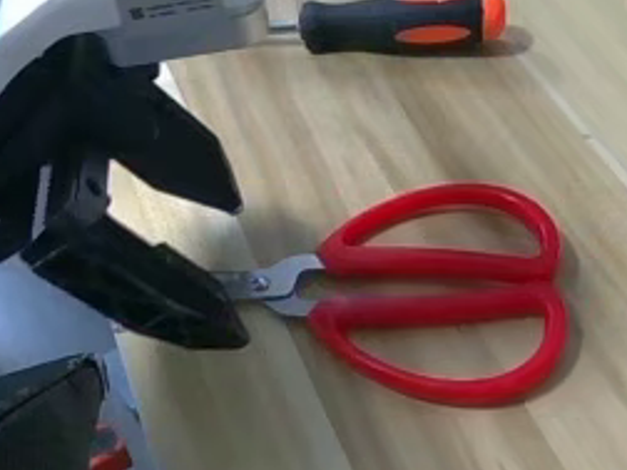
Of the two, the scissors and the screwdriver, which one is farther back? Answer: The screwdriver.
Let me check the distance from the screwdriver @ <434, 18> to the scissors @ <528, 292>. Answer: 0.142 metres.
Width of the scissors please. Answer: 0.091 metres.
